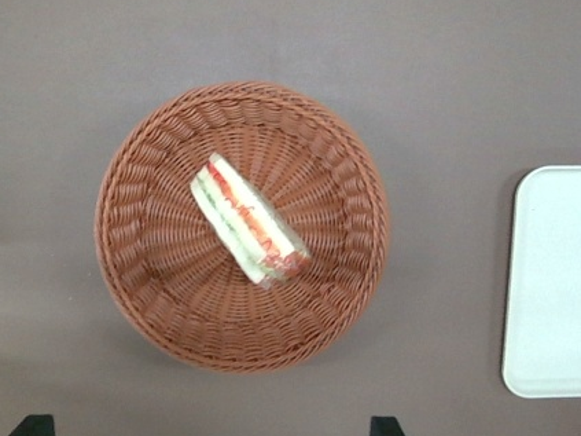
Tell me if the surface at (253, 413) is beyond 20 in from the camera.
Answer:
yes
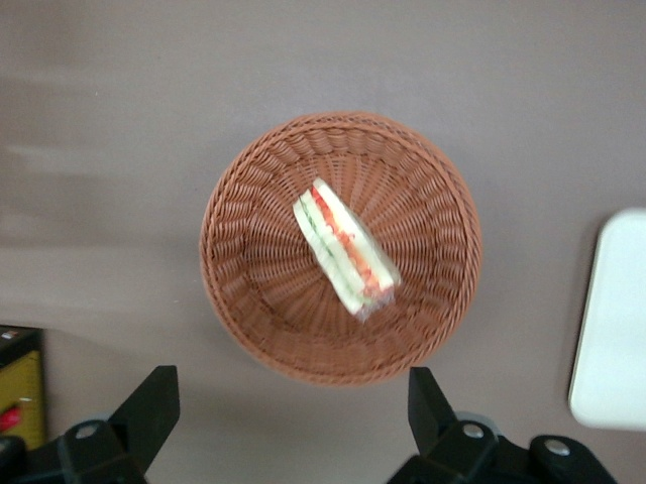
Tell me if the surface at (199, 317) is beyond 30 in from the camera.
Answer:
no
